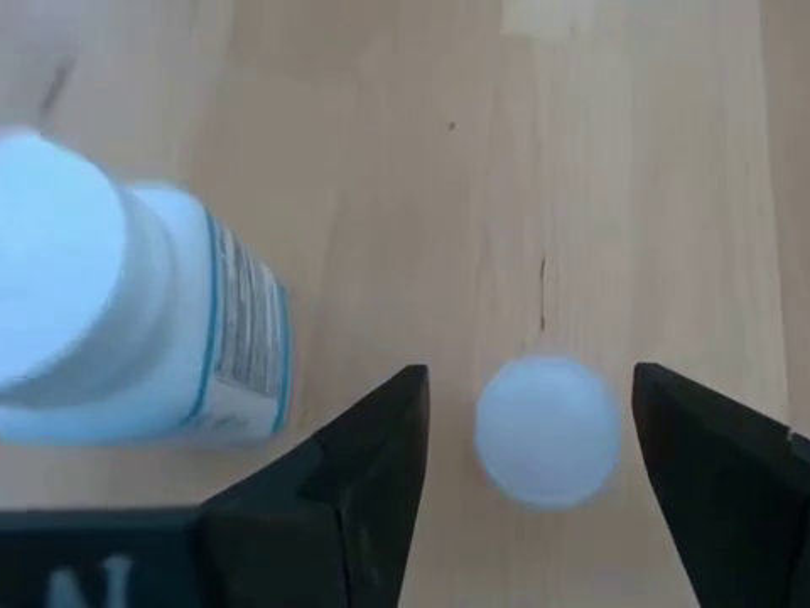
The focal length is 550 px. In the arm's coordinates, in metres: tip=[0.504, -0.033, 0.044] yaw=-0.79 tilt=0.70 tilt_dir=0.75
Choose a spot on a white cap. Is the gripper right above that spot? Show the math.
White cap: at (41, 220)
Where the gripper would land: (539, 395)
Gap right in the image ~ -0.076 m
Gap up in the image ~ 0.018 m
Image right, in the arm's axes = (cos(yaw), sin(yaw)) = (cos(-0.79), sin(-0.79)) = (0.704, -0.710)
Image up, in the arm's axes = (-sin(yaw), cos(yaw)) = (0.710, 0.704)
Move = gap right * image right + gap up * image up = -0.076 * (0.704, -0.710) + 0.018 * (0.710, 0.704) = (-0.041, 0.067) m
Goal = tip + move = (0.504, -0.033) + (-0.041, 0.067) = (0.463, 0.034) m
Distance to move = sqrt((-0.041)**2 + 0.067**2) = 0.079 m
Lined up (within 0.02 m)? 0.079 >= 0.02, so no
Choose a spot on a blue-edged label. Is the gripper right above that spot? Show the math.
Blue-edged label: at (240, 407)
Where the gripper would land: (539, 395)
Gap right in the image ~ -0.065 m
Gap up in the image ~ 0.000 m
Image right, in the arm's axes = (cos(yaw), sin(yaw)) = (cos(-0.79), sin(-0.79)) = (0.704, -0.710)
Image up, in the arm's axes = (-sin(yaw), cos(yaw)) = (0.710, 0.704)
Move = gap right * image right + gap up * image up = -0.065 * (0.704, -0.710) + 0.000 * (0.710, 0.704) = (-0.046, 0.046) m
Goal = tip + move = (0.504, -0.033) + (-0.046, 0.046) = (0.458, 0.013) m
Distance to move = sqrt((-0.046)**2 + 0.046**2) = 0.065 m
Lined up (within 0.02 m)? 0.065 >= 0.02, so no
